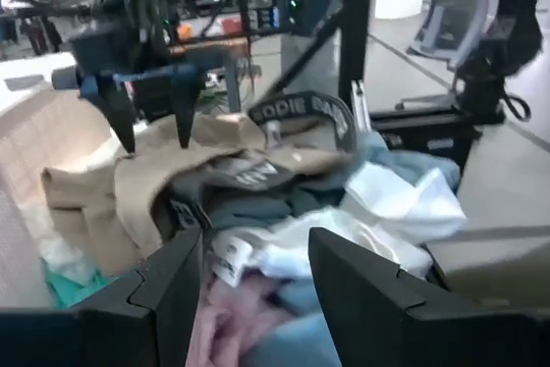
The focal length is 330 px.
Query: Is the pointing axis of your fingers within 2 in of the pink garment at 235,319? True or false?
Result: false
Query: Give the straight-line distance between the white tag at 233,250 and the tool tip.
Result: approx. 0.157 m
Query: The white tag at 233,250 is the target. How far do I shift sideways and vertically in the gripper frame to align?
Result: left: 0.008 m, down: 0.082 m
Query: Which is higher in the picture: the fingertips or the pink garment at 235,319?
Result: the fingertips
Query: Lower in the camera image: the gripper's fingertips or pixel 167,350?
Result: pixel 167,350
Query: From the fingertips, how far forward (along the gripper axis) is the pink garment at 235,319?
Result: approx. 0.105 m
